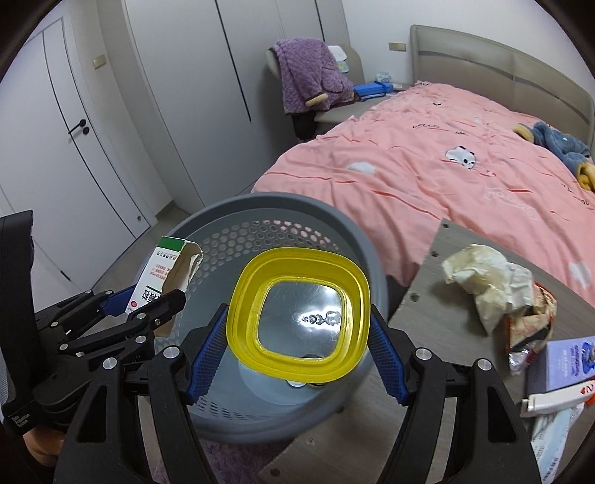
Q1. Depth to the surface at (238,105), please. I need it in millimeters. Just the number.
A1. 1113

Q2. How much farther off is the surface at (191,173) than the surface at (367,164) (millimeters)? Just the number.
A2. 618

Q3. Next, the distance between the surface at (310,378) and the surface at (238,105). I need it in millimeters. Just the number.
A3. 1405

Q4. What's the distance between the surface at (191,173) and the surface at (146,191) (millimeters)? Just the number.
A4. 610

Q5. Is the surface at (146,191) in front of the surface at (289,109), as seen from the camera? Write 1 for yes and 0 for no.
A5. 0

